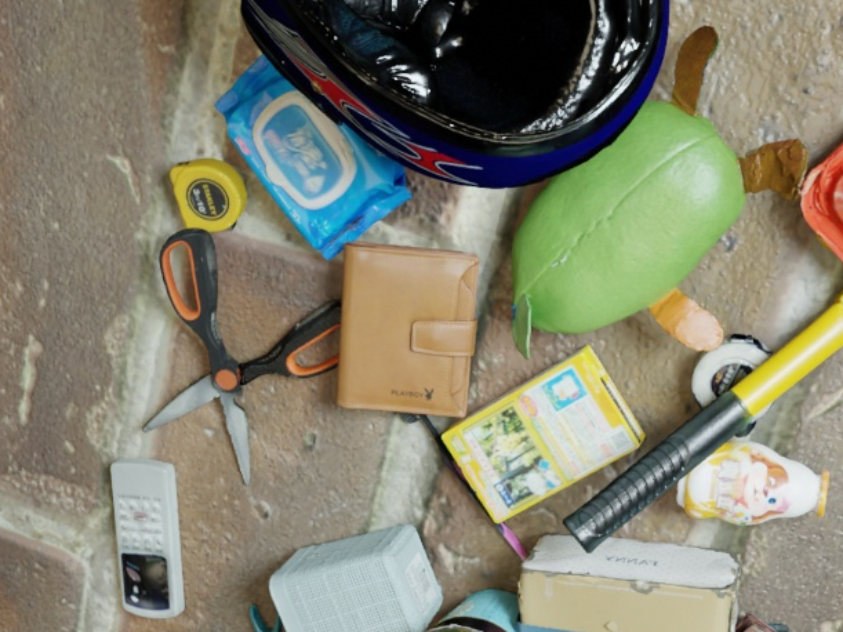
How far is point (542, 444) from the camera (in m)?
0.986
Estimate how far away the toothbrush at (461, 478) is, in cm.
104.4
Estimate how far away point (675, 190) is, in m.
0.854
